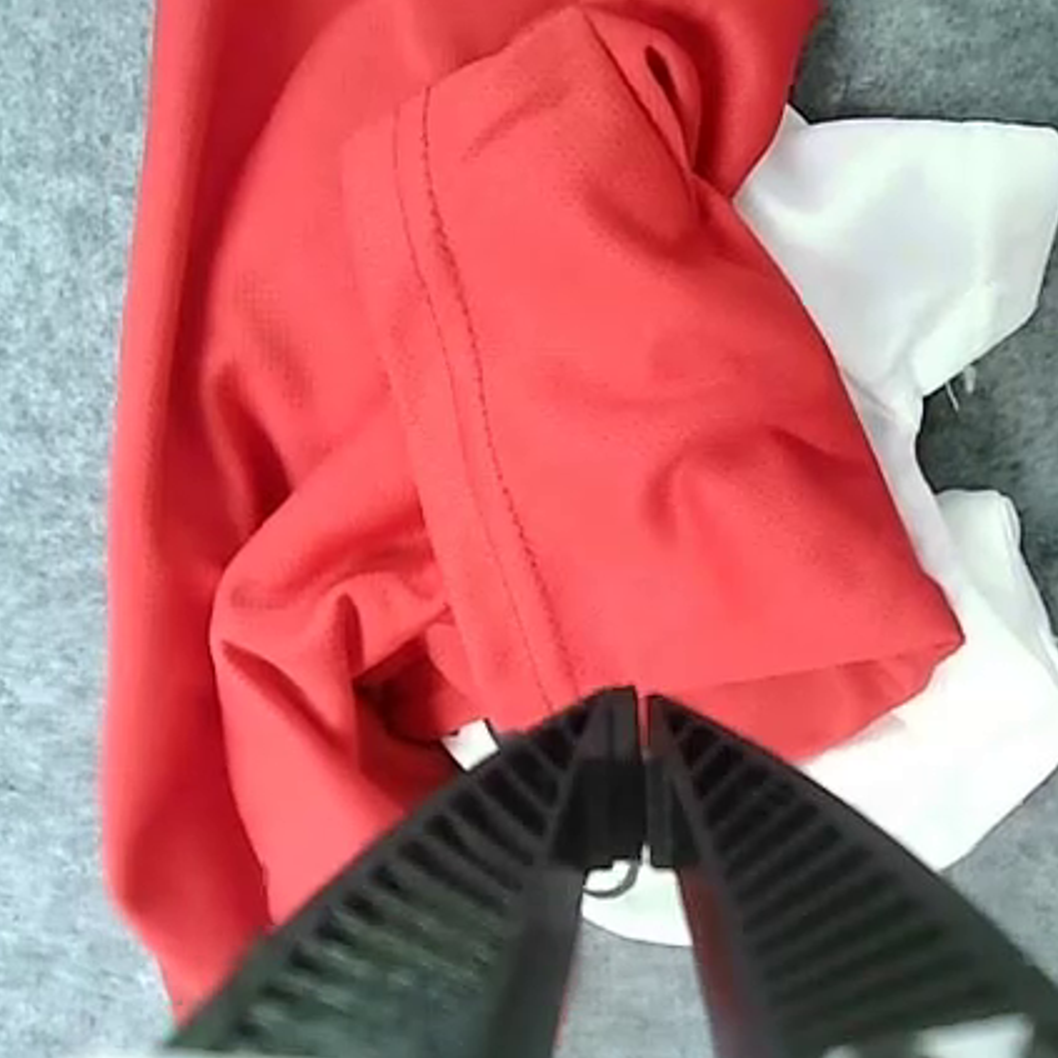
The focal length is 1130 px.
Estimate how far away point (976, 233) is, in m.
0.21
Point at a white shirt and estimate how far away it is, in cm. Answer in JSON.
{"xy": [904, 226], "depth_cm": 21.2}
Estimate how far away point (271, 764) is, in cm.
21.2
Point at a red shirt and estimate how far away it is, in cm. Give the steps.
Location: (581, 426)
Edges: (116, 467), (876, 467)
Apparent size = 876 - 116 = 760 px
Real size ≈ 13.2 cm
Depth = focal length * real size / apparent size = 1130 * 13.2 / 760 = 19.6 cm
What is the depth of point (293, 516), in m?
0.20
